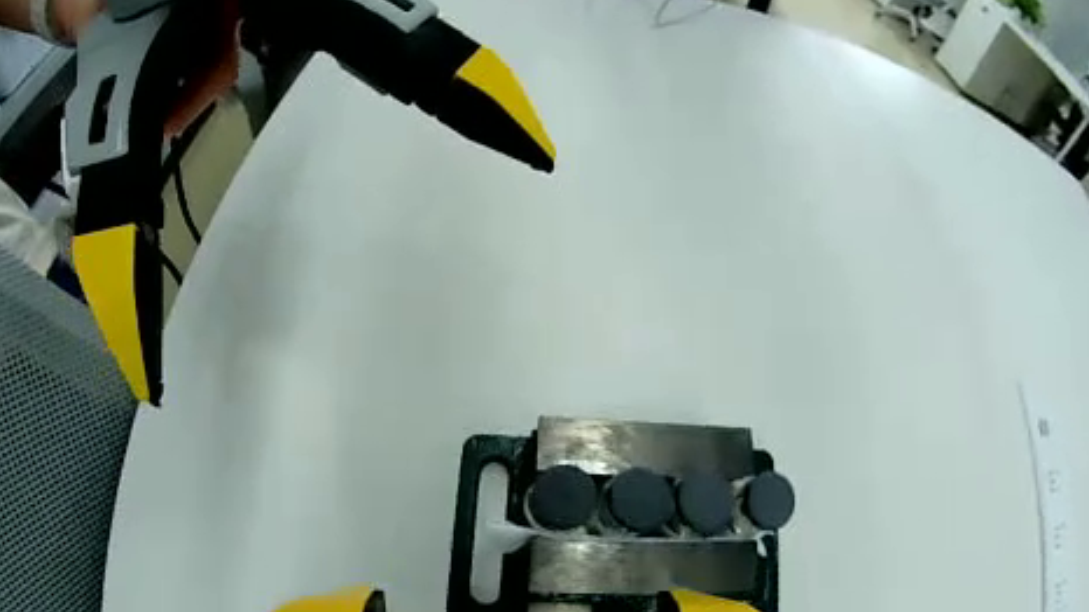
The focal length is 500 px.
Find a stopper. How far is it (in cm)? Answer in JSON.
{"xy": [559, 501], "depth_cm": 13.3}
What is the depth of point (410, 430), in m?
0.20
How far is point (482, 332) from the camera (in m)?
0.22
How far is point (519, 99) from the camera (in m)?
0.16
